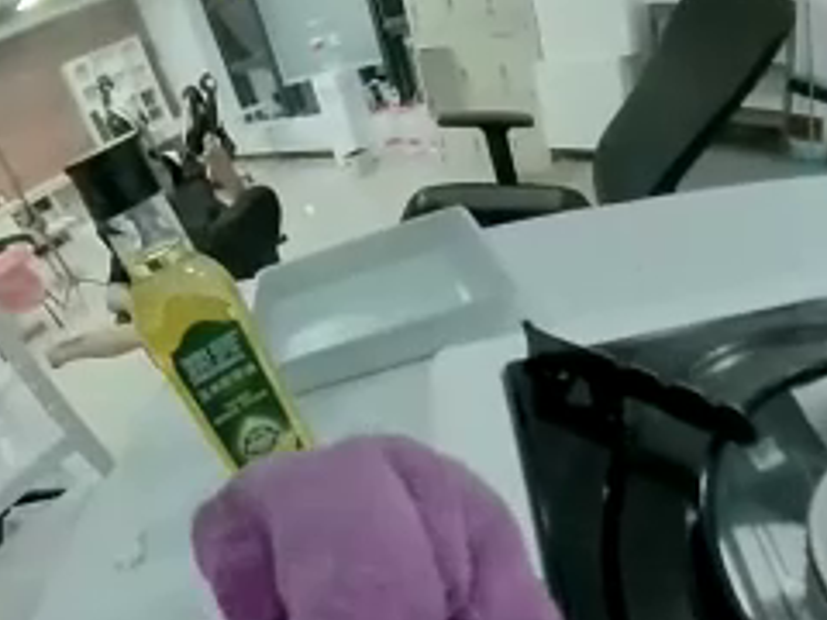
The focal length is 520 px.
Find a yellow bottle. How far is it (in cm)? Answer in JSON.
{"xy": [198, 328], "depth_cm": 21.6}
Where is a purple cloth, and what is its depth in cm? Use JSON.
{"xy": [373, 542], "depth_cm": 9.4}
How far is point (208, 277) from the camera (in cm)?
21.7
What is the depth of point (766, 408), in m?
0.145
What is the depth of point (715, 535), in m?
0.124
